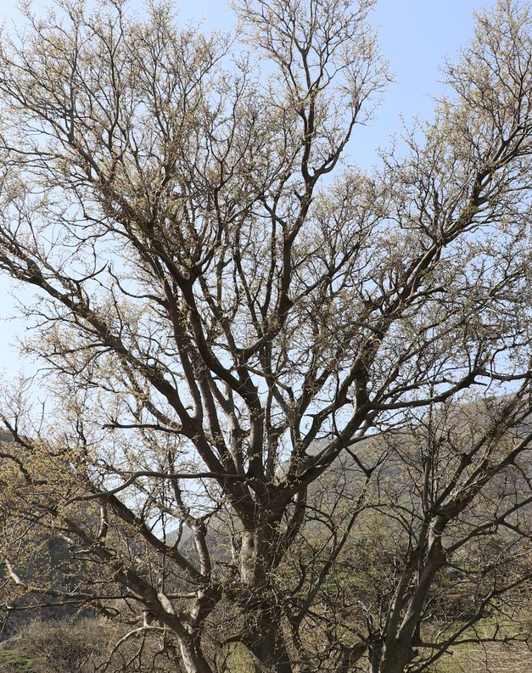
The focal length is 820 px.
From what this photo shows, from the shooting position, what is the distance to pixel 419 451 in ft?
42.6

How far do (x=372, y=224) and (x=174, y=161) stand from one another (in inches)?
143

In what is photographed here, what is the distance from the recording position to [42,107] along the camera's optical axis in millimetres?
12171

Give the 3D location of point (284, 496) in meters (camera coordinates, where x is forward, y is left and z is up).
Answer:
(11.64, -0.27, -2.31)

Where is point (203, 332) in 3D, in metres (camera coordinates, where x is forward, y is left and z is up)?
(11.78, 0.89, 0.05)

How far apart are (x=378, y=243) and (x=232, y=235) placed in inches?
91.3

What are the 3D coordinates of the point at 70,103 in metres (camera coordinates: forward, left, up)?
(12.07, 2.76, 3.26)

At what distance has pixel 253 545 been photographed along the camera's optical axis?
38.3 feet

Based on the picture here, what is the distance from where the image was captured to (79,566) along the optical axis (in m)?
12.6

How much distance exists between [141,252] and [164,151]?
1.41 metres

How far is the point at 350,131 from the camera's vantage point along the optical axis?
13.2 meters

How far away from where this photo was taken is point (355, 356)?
11.4 metres

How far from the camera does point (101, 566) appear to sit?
1190cm

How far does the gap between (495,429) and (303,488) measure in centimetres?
294

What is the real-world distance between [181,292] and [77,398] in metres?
2.11

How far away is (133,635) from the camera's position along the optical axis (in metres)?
11.5

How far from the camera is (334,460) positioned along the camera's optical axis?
12903 mm

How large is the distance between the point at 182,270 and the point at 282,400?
2.45 metres
